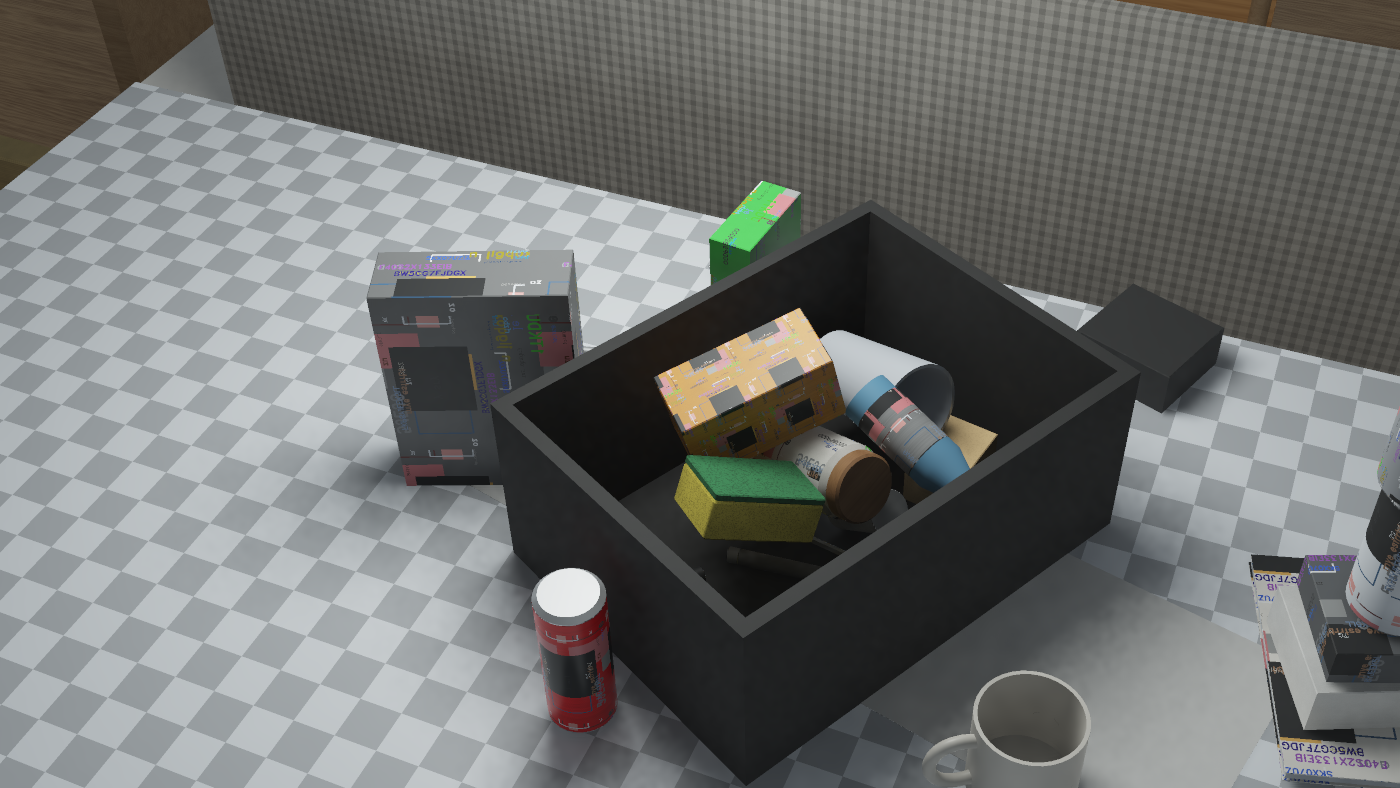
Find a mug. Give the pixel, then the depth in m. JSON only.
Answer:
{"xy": [1021, 731], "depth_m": 1.209}

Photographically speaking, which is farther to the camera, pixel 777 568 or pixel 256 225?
pixel 256 225

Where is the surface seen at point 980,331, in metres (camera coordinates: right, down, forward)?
(0.235, -0.052, 1.372)

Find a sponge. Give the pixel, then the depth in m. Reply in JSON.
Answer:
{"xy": [749, 499], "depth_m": 1.208}

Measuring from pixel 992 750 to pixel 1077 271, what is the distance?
78.1cm

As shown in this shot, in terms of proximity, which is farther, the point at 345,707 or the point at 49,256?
the point at 49,256

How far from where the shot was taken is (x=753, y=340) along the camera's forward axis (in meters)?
1.270

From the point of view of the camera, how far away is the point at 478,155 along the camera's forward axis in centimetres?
202.1

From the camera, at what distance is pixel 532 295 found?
1.280 m

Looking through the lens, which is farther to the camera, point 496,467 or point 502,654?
point 496,467

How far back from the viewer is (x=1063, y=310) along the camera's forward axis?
157.7 cm

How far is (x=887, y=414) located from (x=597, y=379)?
23.1 cm

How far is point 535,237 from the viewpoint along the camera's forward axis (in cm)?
168.7

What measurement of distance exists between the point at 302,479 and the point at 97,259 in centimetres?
42.2

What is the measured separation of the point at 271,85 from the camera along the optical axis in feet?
6.854

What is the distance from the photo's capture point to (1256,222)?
164.3cm

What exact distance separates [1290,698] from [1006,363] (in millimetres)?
344

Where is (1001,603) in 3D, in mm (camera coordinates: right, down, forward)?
(242, 168, 1311)

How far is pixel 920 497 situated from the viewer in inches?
54.36
